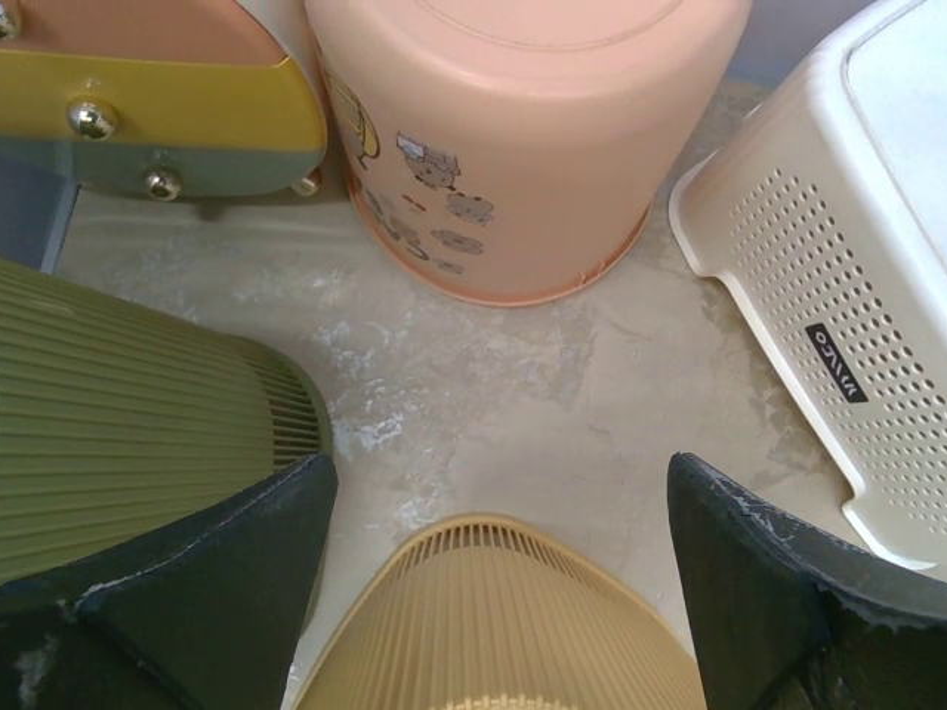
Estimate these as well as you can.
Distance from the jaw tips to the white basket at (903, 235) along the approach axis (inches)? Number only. 7
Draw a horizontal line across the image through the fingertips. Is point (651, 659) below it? yes
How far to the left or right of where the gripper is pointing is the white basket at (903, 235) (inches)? 8 to the right
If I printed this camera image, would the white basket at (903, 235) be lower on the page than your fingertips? no
